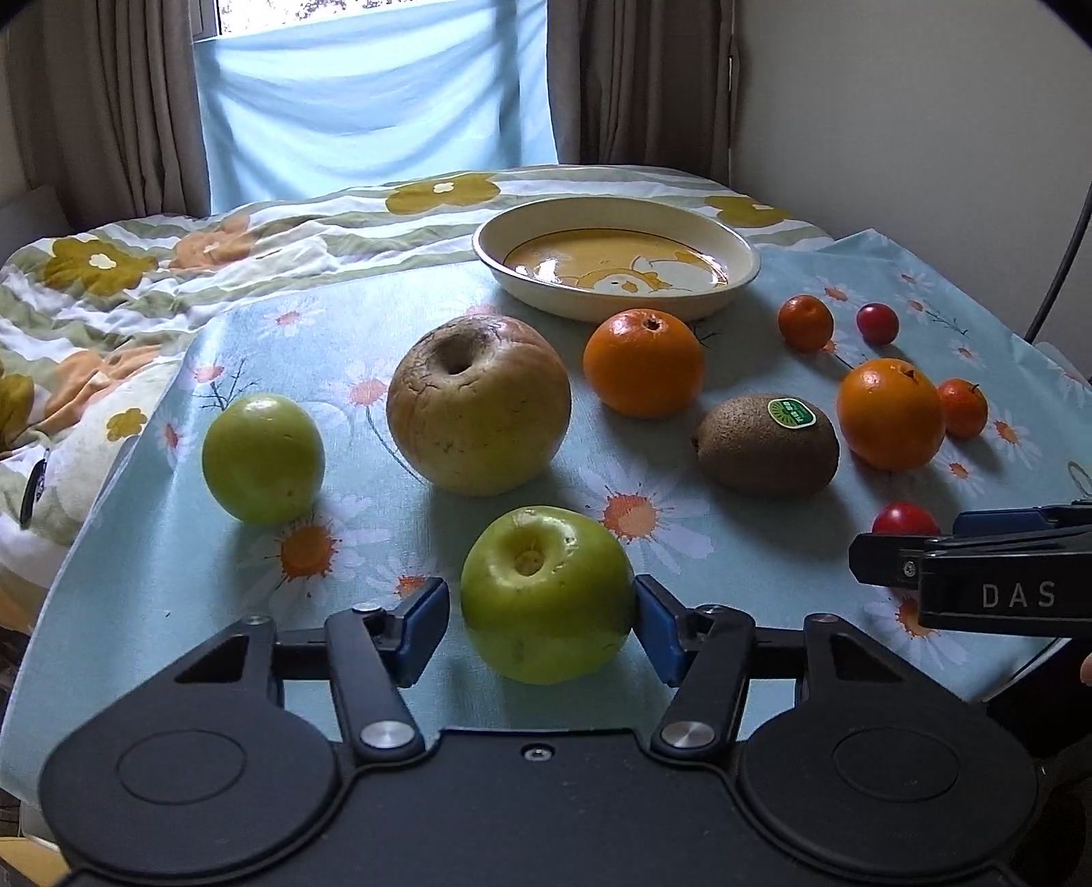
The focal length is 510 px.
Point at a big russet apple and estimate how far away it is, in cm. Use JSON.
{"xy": [479, 398], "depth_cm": 16.9}
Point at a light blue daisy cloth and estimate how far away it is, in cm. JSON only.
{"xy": [161, 568], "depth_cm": 18.1}
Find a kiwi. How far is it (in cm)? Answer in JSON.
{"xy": [759, 457], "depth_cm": 18.8}
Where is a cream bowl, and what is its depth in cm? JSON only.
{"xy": [627, 278], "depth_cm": 33.3}
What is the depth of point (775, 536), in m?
0.193
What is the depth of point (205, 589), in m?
0.177
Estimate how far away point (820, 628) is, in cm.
8.8
